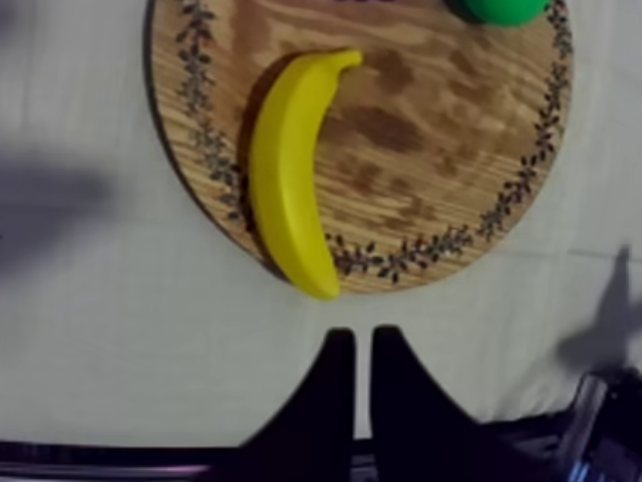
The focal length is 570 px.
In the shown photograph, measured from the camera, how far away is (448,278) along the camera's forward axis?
16.88 inches

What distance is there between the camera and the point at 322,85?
0.33 m

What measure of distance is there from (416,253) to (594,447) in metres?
0.31

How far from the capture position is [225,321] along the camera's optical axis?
0.36 meters

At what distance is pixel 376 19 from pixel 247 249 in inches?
7.06

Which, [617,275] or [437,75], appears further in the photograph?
[617,275]

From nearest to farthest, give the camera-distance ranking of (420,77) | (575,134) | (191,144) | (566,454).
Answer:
(191,144) < (420,77) < (575,134) < (566,454)

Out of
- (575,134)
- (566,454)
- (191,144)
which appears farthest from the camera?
(566,454)

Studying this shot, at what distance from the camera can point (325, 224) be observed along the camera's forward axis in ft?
1.21

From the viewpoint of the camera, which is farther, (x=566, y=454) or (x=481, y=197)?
(x=566, y=454)

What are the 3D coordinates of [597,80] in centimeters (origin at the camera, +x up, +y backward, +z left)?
(15.0, -46.6, -25.4)

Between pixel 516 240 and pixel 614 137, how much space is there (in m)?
0.16

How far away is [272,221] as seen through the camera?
325 mm

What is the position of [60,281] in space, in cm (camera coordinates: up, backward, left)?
(-2.4, -31.5, 15.6)

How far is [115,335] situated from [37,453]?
10.1 cm

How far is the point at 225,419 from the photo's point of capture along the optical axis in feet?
1.22

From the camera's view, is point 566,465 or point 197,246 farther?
point 566,465

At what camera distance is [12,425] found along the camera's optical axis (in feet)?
1.02

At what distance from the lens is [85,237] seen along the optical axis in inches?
12.52

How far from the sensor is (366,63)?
37.1cm

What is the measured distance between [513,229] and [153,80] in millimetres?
301

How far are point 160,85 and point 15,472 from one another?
10.47 inches

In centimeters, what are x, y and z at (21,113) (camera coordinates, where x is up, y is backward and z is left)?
(7.3, -29.0, 17.4)
